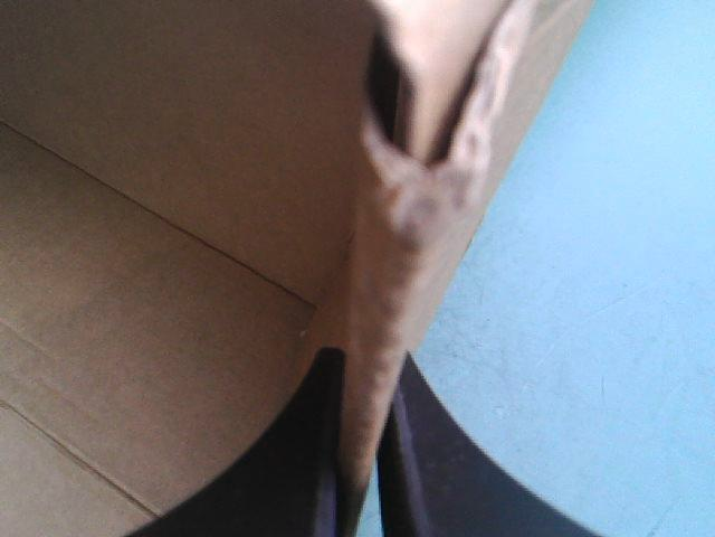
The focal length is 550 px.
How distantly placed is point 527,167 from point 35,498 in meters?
0.263

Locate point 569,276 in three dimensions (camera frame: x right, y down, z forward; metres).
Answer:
(0.101, 0.016, 0.264)

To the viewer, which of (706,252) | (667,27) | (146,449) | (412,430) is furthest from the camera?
(667,27)

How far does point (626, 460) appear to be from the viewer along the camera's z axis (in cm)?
22.2

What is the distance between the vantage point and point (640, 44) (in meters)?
0.359

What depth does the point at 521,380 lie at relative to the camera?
23.5 cm

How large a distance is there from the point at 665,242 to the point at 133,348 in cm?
25.6

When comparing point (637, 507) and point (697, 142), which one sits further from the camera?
point (697, 142)

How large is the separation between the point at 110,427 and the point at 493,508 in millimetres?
187

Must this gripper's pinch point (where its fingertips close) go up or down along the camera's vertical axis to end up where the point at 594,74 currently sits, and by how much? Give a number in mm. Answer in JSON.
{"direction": "up", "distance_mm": 135}

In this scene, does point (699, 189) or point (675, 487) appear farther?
point (699, 189)

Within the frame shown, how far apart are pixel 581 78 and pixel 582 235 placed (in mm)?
116

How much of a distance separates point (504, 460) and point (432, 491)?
6.52 inches

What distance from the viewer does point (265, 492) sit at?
0.222 ft

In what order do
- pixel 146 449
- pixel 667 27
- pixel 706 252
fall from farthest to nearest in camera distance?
1. pixel 667 27
2. pixel 706 252
3. pixel 146 449

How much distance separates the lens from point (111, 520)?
0.639 feet

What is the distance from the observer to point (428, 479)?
72mm

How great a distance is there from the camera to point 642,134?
318 mm

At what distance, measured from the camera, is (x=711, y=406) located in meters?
0.237

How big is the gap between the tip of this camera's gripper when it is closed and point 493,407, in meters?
0.124

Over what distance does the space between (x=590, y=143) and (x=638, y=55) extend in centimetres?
9.1

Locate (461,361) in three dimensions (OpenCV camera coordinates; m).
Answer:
(0.045, 0.051, 0.236)

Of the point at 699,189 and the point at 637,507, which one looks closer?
the point at 637,507

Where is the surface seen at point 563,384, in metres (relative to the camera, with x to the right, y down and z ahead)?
(0.088, 0.060, 0.236)

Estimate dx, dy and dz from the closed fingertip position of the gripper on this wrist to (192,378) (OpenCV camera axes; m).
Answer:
(-0.068, 0.023, 0.102)

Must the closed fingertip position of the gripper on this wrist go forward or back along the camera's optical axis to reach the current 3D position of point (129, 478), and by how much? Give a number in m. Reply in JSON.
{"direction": "forward", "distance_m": 0.080}

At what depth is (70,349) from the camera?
0.226 metres
